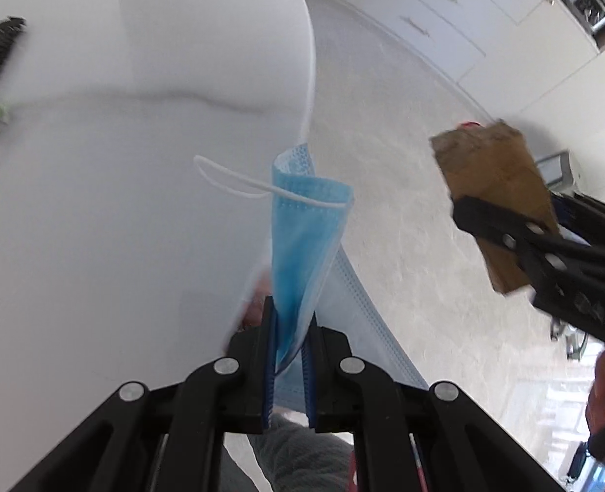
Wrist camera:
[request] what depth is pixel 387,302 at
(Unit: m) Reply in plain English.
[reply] The depth of pixel 387,302 is 1.088 meters.
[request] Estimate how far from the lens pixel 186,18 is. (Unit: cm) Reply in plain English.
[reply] The estimated depth of pixel 186,18 from the camera is 22.8 centimeters.
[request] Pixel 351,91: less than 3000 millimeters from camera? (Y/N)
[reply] Y.
